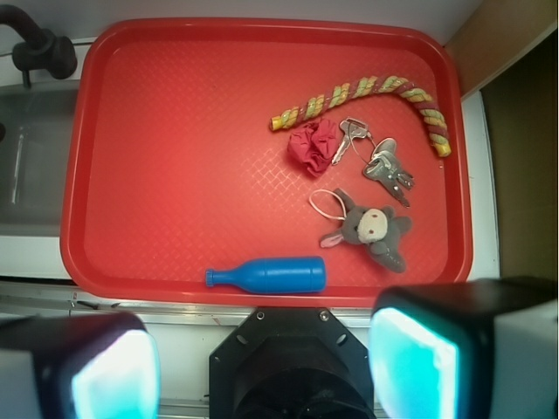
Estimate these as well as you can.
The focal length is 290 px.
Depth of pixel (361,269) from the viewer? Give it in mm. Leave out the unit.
298
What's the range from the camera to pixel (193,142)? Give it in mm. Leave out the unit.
308
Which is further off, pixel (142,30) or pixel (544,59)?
pixel (142,30)
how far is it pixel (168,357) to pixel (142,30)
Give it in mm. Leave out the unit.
360
